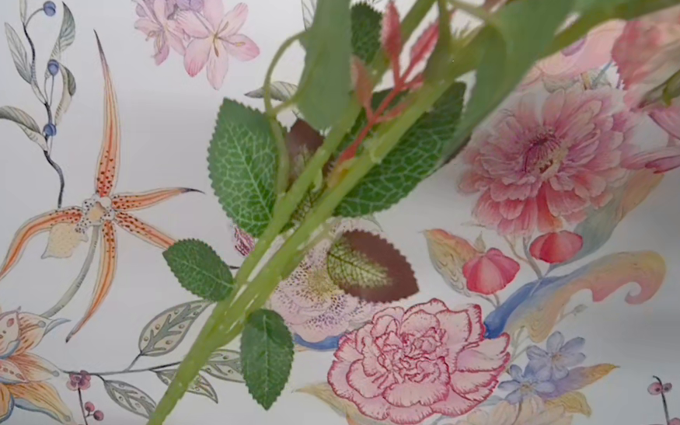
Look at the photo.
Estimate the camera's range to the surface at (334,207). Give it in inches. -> about 6.0 inches
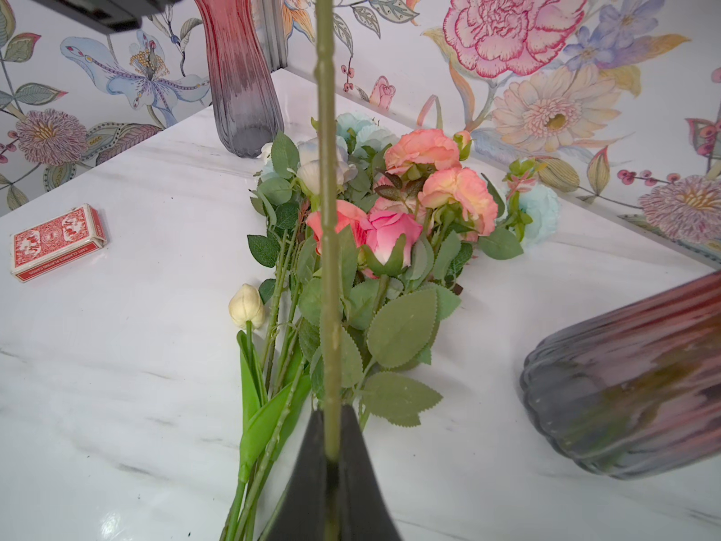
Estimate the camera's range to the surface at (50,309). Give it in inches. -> about 11.8 inches
